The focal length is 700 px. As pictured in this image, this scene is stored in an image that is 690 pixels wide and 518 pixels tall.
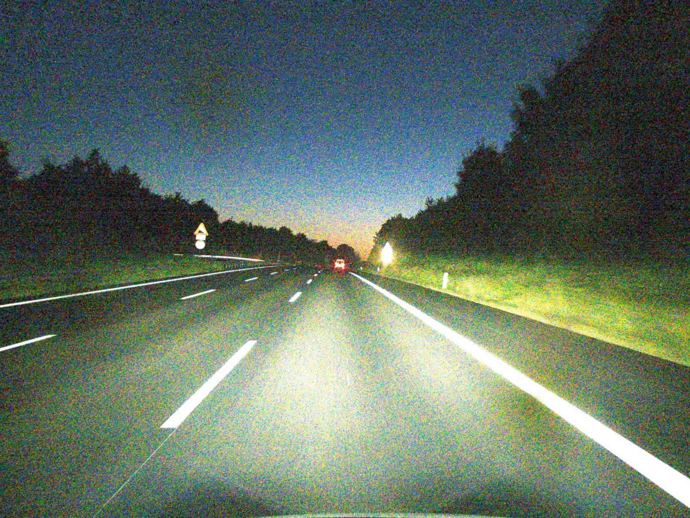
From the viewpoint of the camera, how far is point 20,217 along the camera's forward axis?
247ft

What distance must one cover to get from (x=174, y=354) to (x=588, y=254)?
1831cm

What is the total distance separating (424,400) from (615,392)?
7.76 ft

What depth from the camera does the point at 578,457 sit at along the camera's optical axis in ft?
18.3

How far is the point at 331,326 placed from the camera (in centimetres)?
1547

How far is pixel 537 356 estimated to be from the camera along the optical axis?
11.0 meters

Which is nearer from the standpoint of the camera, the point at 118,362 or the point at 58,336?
the point at 118,362

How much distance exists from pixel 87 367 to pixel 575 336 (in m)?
9.38

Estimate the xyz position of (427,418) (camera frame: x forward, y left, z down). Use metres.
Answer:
(6.70, -0.79, 1.46)

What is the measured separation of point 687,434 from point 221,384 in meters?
5.06

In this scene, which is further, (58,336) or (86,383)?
(58,336)

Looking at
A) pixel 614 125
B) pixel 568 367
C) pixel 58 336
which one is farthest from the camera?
pixel 614 125

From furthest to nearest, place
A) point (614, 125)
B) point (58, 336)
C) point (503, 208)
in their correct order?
1. point (503, 208)
2. point (614, 125)
3. point (58, 336)

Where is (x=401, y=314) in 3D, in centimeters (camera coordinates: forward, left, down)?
(1896, -153, 145)

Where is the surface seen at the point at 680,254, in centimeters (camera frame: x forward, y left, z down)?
(1736, -842, -10)

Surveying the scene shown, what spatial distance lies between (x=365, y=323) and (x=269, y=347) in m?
4.83

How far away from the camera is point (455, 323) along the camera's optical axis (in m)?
16.5

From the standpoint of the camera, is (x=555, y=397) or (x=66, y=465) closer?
(x=66, y=465)

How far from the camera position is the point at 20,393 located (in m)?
7.73

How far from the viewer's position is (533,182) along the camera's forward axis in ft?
111

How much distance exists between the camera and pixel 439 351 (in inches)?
456

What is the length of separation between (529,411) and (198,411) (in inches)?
132

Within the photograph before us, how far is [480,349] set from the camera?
1193cm
